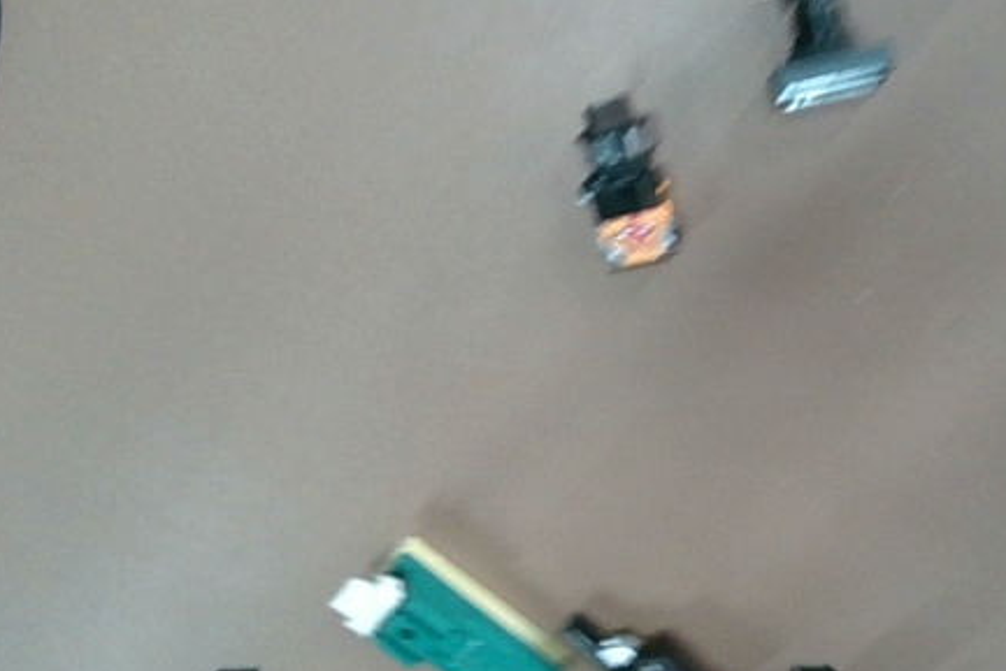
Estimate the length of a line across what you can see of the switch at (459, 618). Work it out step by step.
True span ≈ 5.4 cm
Edge pixels: (428, 666), (482, 585)
Apparent span = √((482 − 428)² + (666 − 585)²) = 97 px
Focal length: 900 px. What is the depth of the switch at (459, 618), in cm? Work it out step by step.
Depth = focal length × true span ÷ apparent span = 900 × 5.4 ÷ 97 = 50.1 cm
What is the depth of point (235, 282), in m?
0.484
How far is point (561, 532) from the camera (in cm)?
51.4
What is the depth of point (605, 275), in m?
0.456
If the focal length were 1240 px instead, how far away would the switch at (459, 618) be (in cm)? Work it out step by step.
Depth = focal length × true span ÷ apparent span = 1240 × 5.4 ÷ 97 = 69.0 cm
